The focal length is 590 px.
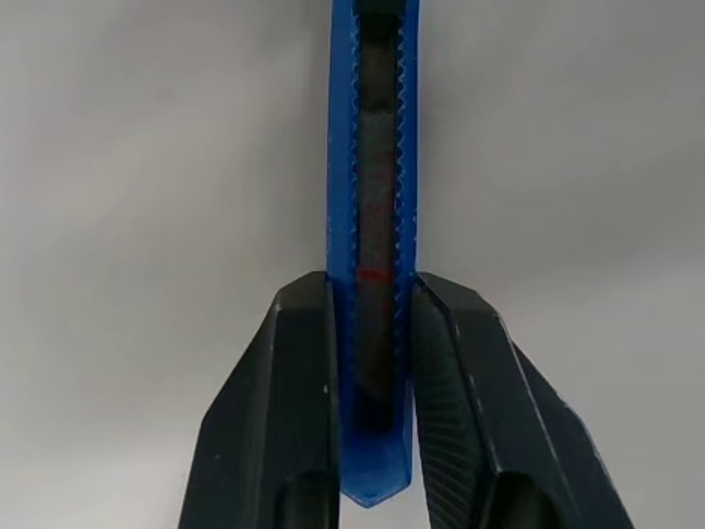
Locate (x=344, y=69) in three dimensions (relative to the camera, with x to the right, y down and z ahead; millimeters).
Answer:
(-1, -32, 96)

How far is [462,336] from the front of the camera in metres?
0.074

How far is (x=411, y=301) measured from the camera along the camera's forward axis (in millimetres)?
93

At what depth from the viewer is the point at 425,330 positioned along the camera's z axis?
85mm

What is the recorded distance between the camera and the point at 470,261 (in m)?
0.101

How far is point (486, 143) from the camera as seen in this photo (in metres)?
0.103

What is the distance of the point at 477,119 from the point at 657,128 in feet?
0.108

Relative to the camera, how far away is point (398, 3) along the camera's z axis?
0.096m

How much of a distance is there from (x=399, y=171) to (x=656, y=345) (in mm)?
55

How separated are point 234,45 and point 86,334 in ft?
0.190

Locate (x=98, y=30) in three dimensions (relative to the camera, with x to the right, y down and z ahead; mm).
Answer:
(-46, -43, 105)

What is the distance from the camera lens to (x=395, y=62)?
96mm

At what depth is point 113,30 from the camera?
105mm

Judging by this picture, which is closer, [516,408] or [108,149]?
[516,408]

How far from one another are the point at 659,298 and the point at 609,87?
0.126 feet

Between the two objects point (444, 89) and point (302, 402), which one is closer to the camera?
point (302, 402)

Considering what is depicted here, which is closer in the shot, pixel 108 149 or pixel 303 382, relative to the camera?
pixel 303 382

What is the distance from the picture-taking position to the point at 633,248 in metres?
0.105

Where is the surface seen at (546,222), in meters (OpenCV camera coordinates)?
(0.033, -0.007, 0.103)

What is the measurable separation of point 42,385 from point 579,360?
0.095 metres

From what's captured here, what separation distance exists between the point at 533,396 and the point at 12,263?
0.091 metres
